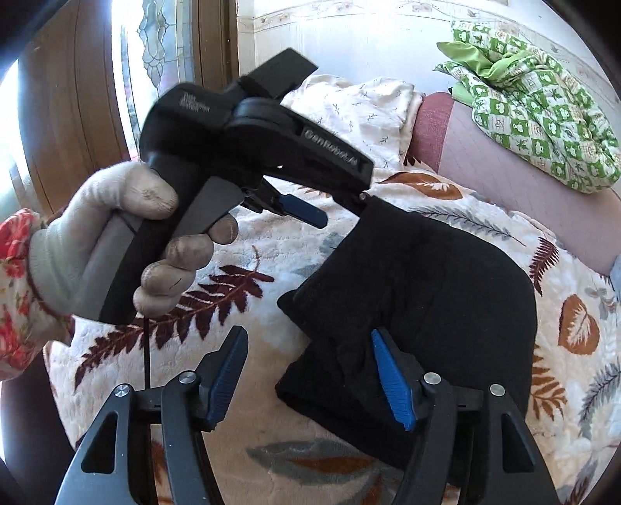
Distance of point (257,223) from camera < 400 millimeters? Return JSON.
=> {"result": true}
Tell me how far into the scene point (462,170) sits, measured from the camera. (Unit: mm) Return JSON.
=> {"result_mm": 412}
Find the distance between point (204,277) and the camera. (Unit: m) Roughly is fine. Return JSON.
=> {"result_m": 0.21}
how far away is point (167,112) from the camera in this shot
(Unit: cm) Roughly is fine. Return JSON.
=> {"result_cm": 8}
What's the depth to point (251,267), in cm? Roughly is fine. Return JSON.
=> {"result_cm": 22}
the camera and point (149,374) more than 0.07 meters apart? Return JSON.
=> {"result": true}
